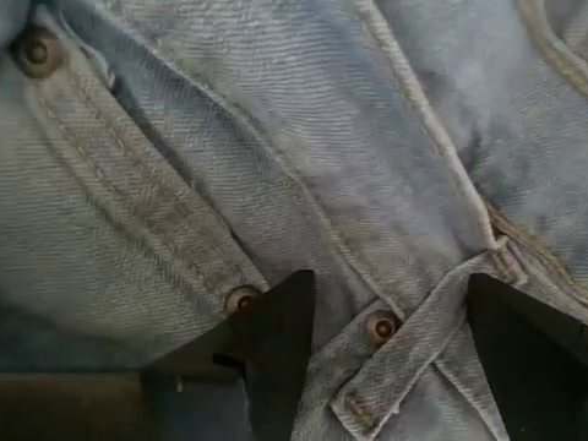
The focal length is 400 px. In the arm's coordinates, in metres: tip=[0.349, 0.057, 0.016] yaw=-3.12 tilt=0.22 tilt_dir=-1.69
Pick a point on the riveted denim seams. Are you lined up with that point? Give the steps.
Riveted denim seams: pixel (381, 324)
Where the gripper would land: (389, 289)
Gap right in the image ≈ -0.002 m
Gap up in the image ≈ -0.009 m
Image right, in the arm's axes = (cos(yaw), sin(yaw)) = (cos(-3.12), sin(-3.12)) = (-1.000, -0.022)
Image up, in the arm's axes = (-sin(yaw), cos(yaw)) = (0.022, -1.000)
Move = gap right × image right + gap up × image up = -0.002 × (-1.000, -0.022) + (-0.009) × (0.022, -1.000) = (0.002, 0.009) m
New position = tip + move = (0.349, 0.057) + (0.002, 0.009) = (0.351, 0.066) m
Length of the move = √(0.002² + 0.009²) = 0.009 m
Lined up (within 0.02 m)? 0.009 < 0.02, so yes
